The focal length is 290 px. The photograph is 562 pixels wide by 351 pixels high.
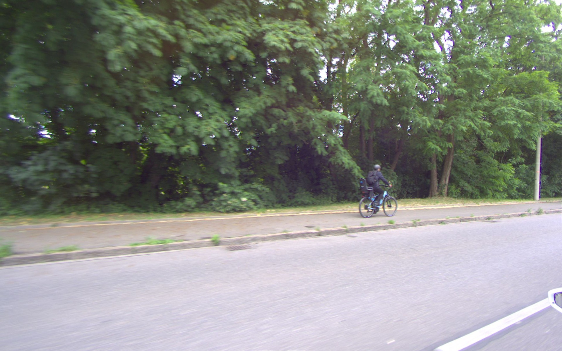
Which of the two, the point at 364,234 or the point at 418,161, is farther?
the point at 418,161

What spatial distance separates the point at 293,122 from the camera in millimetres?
11098

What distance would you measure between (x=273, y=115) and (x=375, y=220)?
215 inches

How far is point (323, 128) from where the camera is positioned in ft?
35.7

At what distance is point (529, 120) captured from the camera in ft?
52.1

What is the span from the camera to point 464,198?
17.3 m

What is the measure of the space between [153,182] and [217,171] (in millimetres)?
3231

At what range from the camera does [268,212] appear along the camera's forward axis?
32.2 feet

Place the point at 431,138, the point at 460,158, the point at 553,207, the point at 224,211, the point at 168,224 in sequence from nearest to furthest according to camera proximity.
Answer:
the point at 168,224
the point at 224,211
the point at 431,138
the point at 553,207
the point at 460,158

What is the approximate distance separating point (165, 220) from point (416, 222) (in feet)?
26.6

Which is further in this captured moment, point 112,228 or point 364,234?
point 364,234

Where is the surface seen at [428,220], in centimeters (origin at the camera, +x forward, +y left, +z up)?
(1029, -519, -148)

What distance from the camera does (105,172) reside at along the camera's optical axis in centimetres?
923

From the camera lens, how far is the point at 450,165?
18.6 meters

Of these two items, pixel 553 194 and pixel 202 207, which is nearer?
pixel 202 207

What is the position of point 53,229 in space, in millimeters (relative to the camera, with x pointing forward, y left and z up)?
(6440, 5129, -1116)

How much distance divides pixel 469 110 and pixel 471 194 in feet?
19.3

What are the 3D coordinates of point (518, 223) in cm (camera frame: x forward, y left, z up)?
(1036, -846, -158)

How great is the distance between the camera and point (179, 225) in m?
7.44

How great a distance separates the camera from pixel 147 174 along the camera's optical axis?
38.6 feet

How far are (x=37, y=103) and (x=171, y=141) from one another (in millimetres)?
3033

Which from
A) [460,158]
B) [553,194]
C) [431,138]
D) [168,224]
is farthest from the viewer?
[553,194]

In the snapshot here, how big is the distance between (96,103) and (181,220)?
3.55 m
